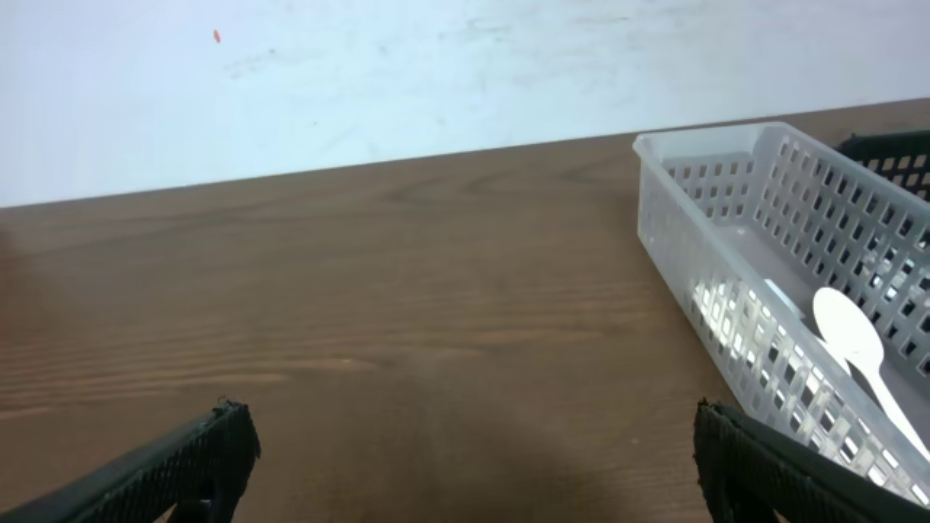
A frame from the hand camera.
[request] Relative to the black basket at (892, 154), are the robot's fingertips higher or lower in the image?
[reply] Lower
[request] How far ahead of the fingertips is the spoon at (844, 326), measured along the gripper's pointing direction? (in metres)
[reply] 0.181 m
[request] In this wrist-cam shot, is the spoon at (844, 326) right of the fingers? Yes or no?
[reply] Yes
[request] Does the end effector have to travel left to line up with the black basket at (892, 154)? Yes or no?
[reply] No
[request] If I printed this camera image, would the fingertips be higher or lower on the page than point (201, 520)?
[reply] Higher
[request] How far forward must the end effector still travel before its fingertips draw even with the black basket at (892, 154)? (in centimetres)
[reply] 28.8 cm
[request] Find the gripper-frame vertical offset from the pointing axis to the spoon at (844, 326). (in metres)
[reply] Down by 0.095 m
